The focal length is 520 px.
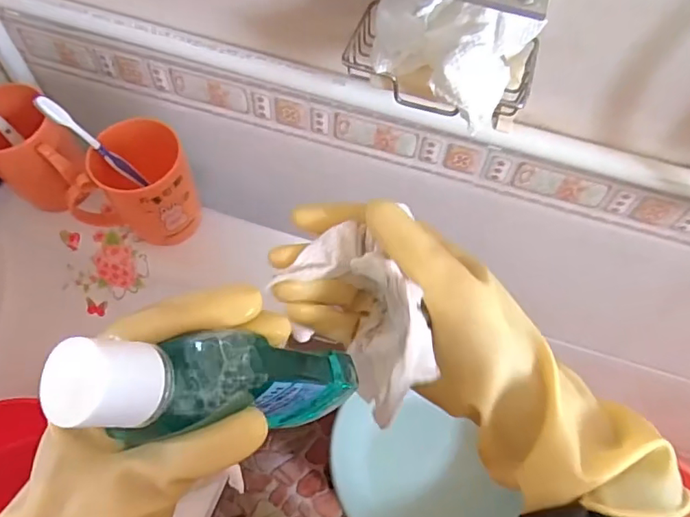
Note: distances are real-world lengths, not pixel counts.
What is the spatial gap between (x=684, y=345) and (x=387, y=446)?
52.3 cm

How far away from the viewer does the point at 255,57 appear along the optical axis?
511 millimetres

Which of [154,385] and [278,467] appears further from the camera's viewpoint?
[278,467]

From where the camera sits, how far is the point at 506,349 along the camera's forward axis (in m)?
0.272

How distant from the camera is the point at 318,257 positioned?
29.8cm

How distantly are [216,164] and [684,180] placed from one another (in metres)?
0.567

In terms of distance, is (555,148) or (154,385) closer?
(154,385)

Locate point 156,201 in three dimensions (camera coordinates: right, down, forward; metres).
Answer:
(-0.170, -0.051, 0.471)

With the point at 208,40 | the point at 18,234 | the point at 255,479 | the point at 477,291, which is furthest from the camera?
the point at 255,479

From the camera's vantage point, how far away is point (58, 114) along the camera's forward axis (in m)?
0.444

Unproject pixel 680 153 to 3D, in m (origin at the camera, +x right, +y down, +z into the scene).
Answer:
(0.306, -0.096, 0.478)

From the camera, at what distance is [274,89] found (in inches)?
22.70

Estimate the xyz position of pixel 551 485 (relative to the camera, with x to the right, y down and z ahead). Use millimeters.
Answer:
(101, 111, 256)

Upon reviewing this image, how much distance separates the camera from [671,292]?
27.88 inches

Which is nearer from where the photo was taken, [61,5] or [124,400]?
[124,400]

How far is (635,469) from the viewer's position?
25.4 cm

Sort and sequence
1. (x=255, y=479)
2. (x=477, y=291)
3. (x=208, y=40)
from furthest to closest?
(x=255, y=479) → (x=208, y=40) → (x=477, y=291)

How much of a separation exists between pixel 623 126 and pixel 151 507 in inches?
18.83

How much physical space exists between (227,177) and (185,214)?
257 mm

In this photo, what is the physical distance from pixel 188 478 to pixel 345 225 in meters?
0.156

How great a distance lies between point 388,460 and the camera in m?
0.982

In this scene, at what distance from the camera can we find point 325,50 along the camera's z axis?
1.579 ft

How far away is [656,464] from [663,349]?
60.5 cm
